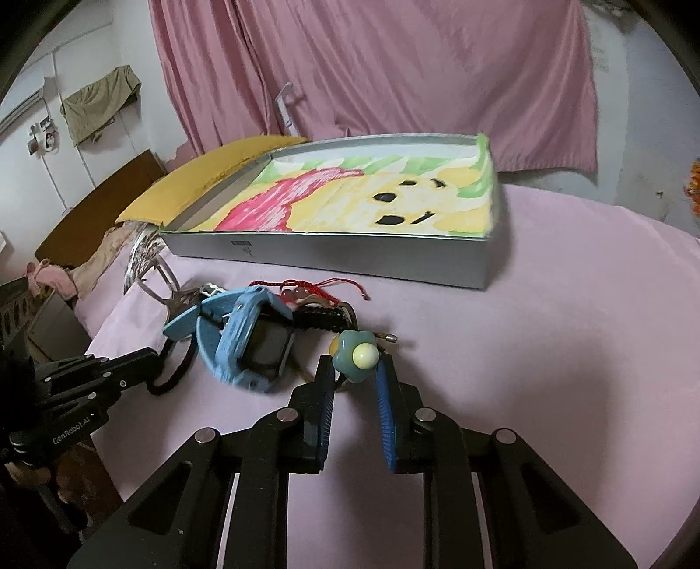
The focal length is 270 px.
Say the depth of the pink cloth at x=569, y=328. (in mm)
112 mm
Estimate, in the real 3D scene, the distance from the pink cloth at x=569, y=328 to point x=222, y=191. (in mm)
417 mm
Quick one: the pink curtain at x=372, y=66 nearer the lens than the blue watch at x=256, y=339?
no
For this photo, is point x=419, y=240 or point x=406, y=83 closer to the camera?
point x=419, y=240
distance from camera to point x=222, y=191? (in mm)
337 mm
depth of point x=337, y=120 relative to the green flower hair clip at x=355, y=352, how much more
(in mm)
1093 mm
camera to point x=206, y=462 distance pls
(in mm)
51 mm
